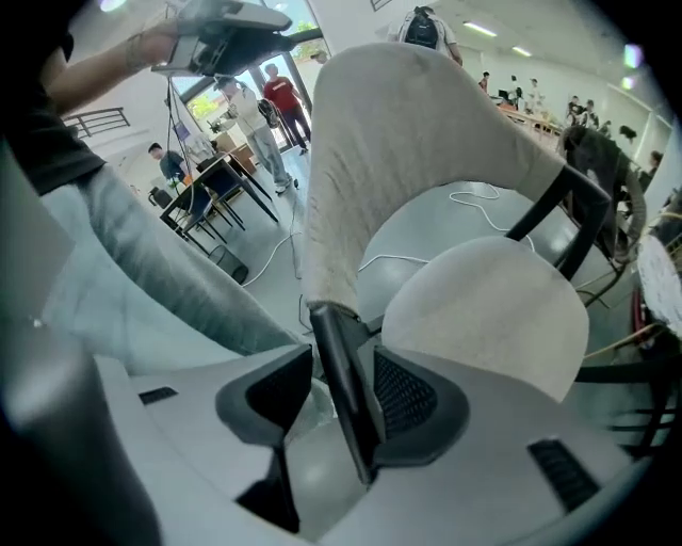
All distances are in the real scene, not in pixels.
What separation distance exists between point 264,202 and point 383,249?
164.5 centimetres

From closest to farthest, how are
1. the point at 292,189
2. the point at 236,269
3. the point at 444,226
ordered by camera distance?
1. the point at 444,226
2. the point at 236,269
3. the point at 292,189

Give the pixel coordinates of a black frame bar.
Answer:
(343, 384)

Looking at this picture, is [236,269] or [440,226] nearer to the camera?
[440,226]

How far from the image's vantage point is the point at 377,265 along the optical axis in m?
0.870

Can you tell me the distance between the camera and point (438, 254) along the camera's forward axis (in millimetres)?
778

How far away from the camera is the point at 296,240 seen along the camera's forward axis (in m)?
1.170

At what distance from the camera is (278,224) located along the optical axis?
4.544ft

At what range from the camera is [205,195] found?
1.401 m

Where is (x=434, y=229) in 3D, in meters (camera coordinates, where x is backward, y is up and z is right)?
(-0.861, 0.228, 0.539)

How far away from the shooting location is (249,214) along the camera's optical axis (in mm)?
1748

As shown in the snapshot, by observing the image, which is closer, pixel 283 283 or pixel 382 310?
pixel 382 310

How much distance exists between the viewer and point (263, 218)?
1.566 metres

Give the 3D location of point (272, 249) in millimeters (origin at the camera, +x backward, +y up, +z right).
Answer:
(-1214, 154, -563)

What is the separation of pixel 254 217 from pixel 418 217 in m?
1.694

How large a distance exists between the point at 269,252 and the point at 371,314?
93.0 cm

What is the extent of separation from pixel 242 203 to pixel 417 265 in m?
2.532

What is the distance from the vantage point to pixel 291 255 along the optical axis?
1099mm
